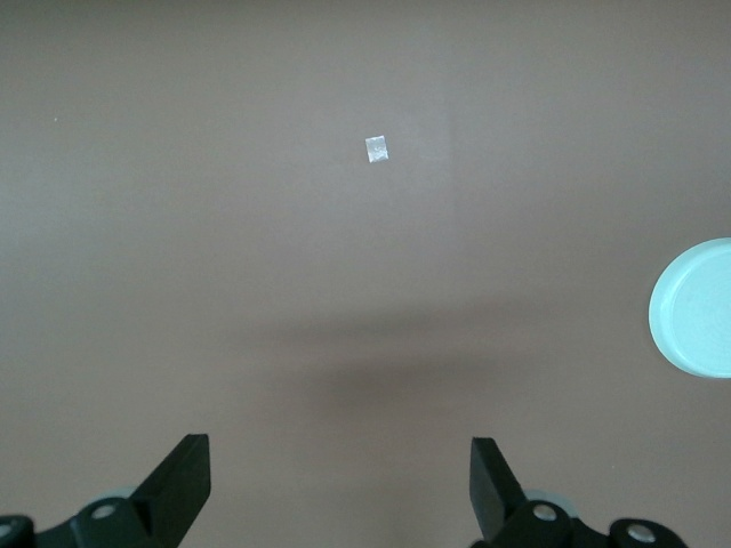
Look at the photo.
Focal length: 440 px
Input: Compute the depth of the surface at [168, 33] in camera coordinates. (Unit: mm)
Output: 550
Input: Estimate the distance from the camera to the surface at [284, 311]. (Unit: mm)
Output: 591
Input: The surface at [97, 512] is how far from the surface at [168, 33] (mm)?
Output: 605
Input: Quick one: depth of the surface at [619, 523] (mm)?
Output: 99
